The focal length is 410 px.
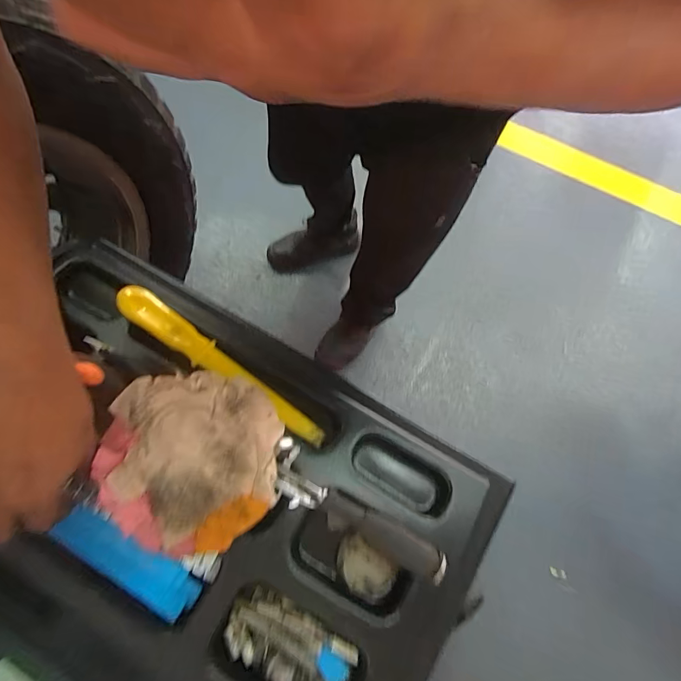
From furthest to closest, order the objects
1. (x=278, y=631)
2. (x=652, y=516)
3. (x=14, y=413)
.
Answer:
1. (x=652, y=516)
2. (x=278, y=631)
3. (x=14, y=413)

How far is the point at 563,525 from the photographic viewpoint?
106.8cm

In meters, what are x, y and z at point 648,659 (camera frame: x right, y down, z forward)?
(0.713, 0.738, 0.946)

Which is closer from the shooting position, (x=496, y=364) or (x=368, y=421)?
(x=368, y=421)

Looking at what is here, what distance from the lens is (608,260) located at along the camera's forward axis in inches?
50.32

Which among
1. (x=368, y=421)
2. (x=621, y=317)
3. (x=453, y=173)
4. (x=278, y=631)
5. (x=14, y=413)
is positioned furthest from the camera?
(x=621, y=317)

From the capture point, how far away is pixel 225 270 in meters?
1.296

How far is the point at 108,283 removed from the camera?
1.557 ft

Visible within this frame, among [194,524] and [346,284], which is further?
[346,284]

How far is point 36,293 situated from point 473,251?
3.875ft

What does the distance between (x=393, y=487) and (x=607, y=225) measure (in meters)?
1.304

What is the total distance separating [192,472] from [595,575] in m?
1.110

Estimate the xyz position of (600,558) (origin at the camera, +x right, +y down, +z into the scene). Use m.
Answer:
(0.655, 0.550, 1.029)

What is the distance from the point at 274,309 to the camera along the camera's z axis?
4.193ft

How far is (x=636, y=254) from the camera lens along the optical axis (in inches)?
50.39

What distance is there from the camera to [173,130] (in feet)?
2.287

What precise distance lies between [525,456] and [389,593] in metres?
0.923

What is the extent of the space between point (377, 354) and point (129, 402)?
917 mm

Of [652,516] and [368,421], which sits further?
[652,516]

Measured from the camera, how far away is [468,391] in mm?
1168

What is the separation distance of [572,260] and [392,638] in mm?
1262

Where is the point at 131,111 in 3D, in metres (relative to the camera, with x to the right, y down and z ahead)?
(-0.308, -0.337, 0.602)

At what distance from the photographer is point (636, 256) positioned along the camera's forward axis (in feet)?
4.185
